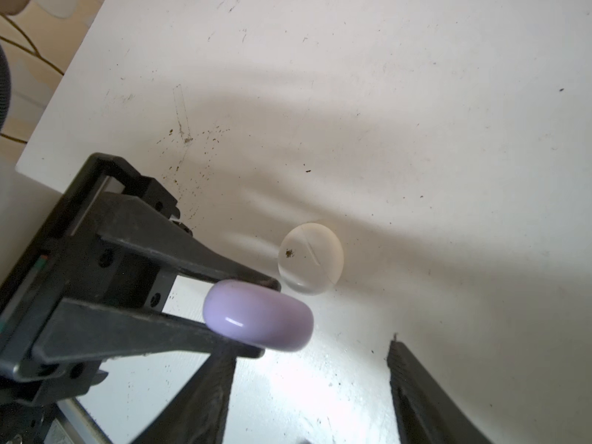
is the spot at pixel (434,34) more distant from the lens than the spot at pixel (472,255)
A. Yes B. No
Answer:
A.
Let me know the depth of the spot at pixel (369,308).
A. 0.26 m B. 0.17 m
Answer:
B.
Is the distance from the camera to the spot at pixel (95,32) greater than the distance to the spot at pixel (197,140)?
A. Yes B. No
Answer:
A.
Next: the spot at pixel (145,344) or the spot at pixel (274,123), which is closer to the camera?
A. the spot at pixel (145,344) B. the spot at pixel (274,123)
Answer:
A.
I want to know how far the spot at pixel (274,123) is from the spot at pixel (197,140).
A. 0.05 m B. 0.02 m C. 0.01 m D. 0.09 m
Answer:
D.
